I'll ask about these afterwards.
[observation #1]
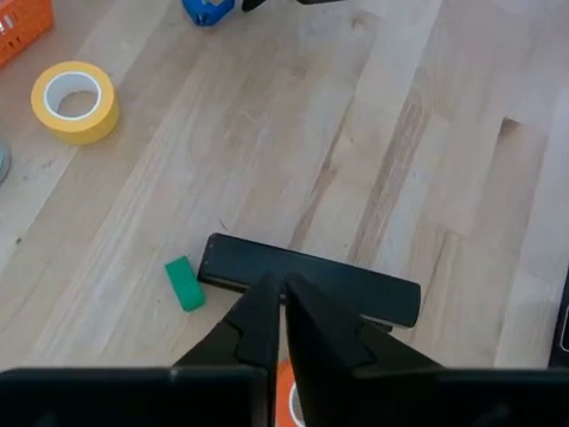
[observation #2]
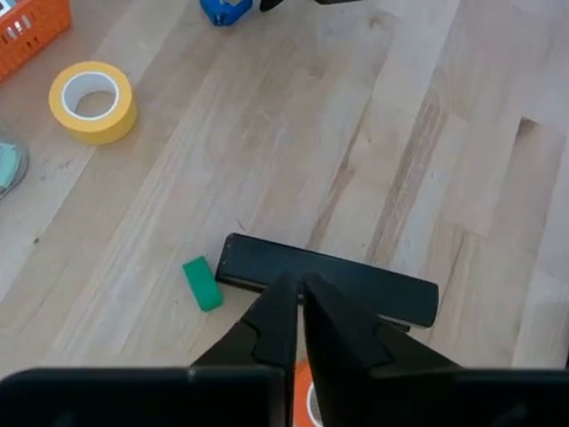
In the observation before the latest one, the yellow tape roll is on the left.
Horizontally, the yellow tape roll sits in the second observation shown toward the left.
